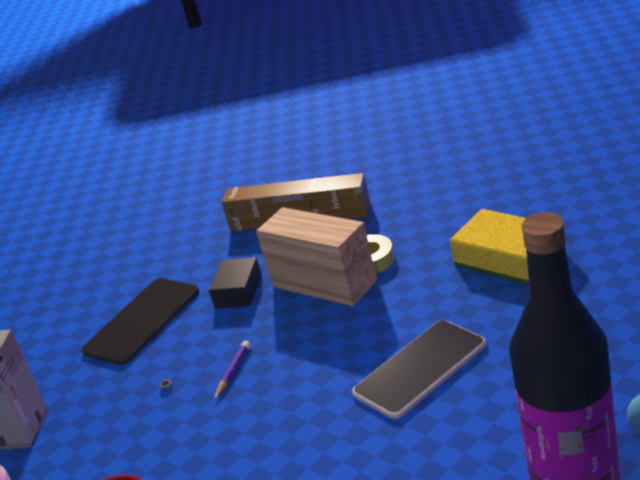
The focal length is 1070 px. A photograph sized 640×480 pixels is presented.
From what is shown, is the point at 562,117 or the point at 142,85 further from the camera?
the point at 142,85

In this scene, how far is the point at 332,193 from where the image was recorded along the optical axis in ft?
4.62

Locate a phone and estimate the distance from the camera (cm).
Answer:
[140,321], 131.9 cm

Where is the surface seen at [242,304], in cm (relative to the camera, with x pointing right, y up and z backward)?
(-9.5, -7.9, -131.0)

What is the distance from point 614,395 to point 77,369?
0.62m

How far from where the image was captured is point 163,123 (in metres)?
1.82

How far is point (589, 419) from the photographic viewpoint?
0.84m

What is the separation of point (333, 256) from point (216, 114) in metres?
0.65

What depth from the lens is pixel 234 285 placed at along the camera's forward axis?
1.30 meters

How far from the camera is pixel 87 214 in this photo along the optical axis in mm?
1604

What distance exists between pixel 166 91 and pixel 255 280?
2.328 ft

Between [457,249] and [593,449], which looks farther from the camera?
[457,249]

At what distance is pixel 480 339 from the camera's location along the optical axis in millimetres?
1149

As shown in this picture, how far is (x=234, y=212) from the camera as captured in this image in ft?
4.76

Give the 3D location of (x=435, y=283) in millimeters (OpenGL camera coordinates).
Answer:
(136, -51, -1266)

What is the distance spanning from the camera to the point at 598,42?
1.72 meters

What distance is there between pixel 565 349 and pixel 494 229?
46.5cm
